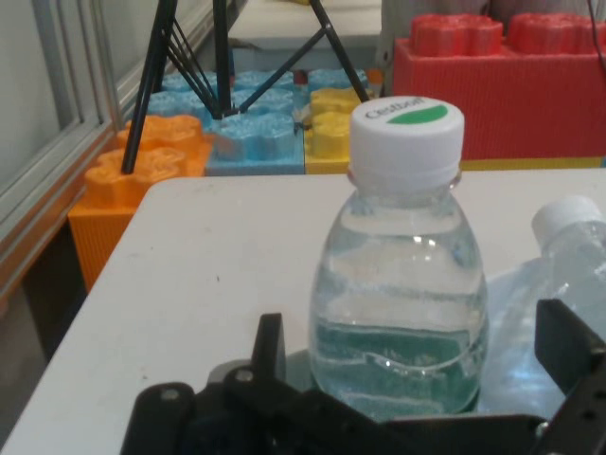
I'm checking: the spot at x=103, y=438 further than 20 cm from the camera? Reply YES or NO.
YES
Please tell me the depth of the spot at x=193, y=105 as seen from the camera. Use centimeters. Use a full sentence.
The z-distance from the camera to the spot at x=193, y=105 is 98.1 cm.
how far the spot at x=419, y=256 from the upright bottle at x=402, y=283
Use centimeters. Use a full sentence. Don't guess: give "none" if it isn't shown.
The straight-line distance between the spot at x=419, y=256 and the upright bottle at x=402, y=283 is 1.0 cm.
